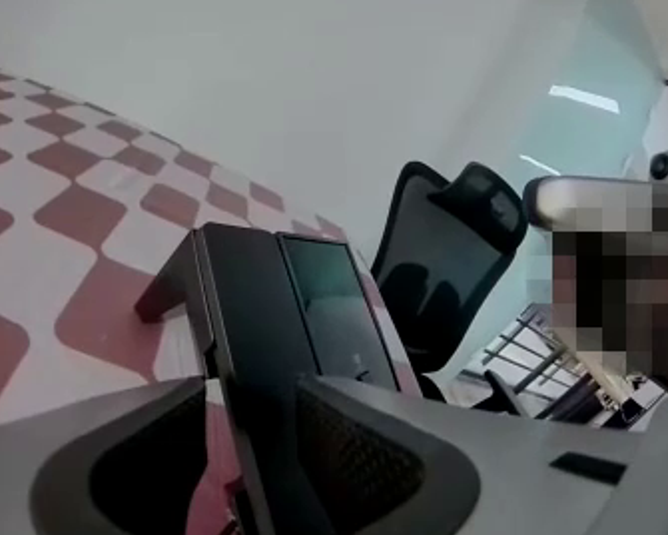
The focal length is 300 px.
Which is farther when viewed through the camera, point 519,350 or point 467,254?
point 519,350

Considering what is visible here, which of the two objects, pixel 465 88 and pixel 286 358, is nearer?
pixel 286 358

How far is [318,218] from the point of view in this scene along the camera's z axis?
22.67 inches

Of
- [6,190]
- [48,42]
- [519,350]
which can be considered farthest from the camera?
[519,350]

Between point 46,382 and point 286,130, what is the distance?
105.9 centimetres

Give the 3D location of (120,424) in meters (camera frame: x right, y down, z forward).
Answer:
(-0.052, 0.043, 0.062)

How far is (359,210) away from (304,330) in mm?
1152

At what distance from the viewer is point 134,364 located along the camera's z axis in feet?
0.47

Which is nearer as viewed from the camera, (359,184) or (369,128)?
(369,128)

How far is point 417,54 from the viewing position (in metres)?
0.96

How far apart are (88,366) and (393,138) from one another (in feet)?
3.89

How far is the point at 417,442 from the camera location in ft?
0.23

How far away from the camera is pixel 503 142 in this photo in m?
1.22

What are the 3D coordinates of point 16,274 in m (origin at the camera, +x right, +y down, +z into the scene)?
(-0.190, 0.010, 0.121)

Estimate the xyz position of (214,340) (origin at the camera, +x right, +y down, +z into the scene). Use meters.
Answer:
(-0.044, 0.028, 0.107)

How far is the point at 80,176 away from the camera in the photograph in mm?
229

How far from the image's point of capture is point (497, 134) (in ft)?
3.91

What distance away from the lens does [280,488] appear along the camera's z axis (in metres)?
0.11

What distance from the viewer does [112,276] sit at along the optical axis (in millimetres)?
176

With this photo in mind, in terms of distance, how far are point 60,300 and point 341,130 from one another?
3.528 ft

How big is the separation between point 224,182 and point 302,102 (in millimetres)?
682

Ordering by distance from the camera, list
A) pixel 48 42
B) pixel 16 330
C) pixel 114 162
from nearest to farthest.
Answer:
pixel 16 330 → pixel 114 162 → pixel 48 42

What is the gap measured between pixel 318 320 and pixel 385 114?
3.608 feet
